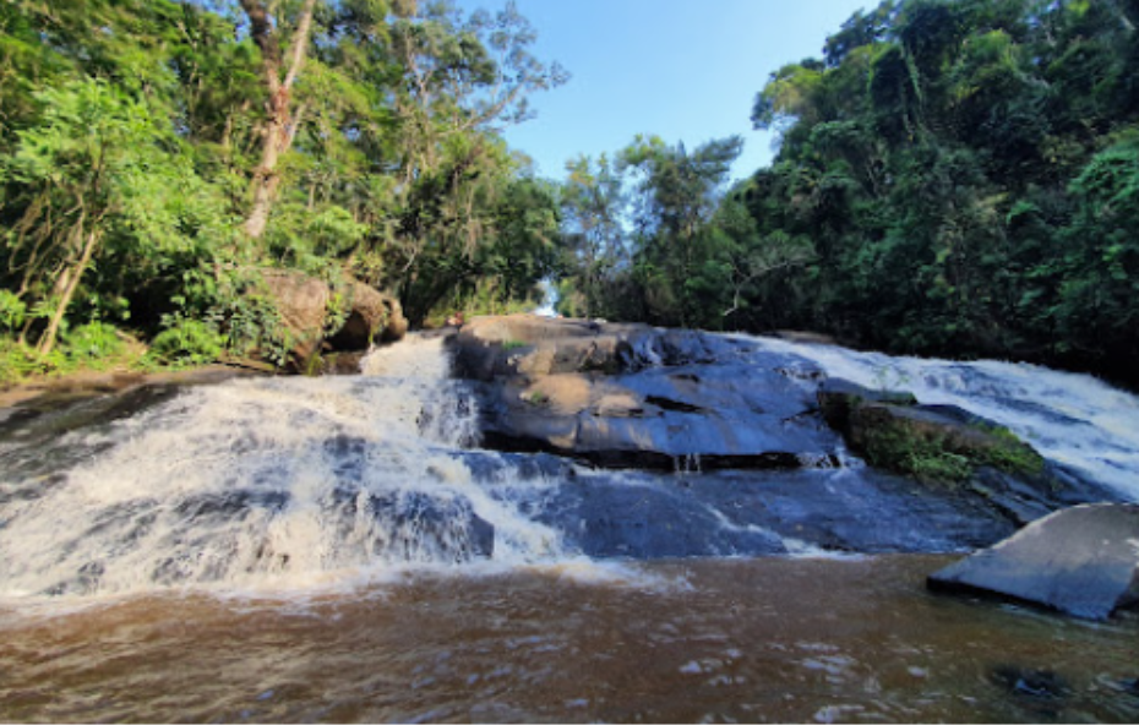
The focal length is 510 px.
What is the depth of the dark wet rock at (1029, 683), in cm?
219.5
